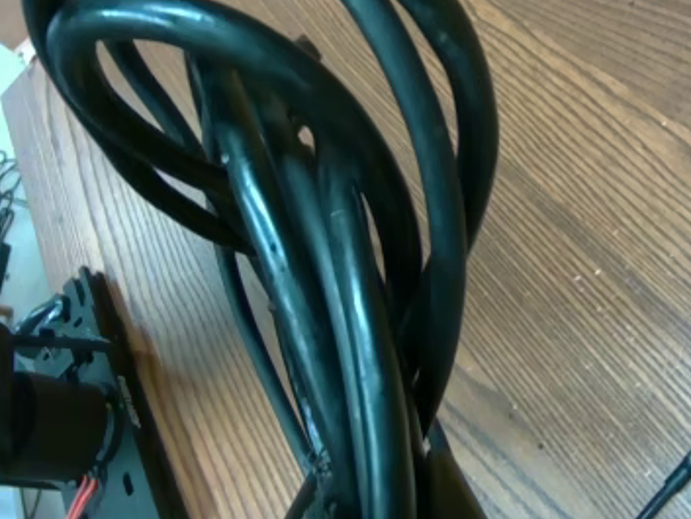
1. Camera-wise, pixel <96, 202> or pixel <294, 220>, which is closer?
Pixel <294, 220> is the nearer one.
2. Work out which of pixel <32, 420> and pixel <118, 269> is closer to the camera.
Pixel <32, 420>, by the look of it.
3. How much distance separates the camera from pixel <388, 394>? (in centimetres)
I'd say 7.7 cm.
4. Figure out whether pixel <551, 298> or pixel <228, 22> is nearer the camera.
Pixel <228, 22>.
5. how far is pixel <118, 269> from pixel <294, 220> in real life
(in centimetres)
That's roughly 50.4 cm.
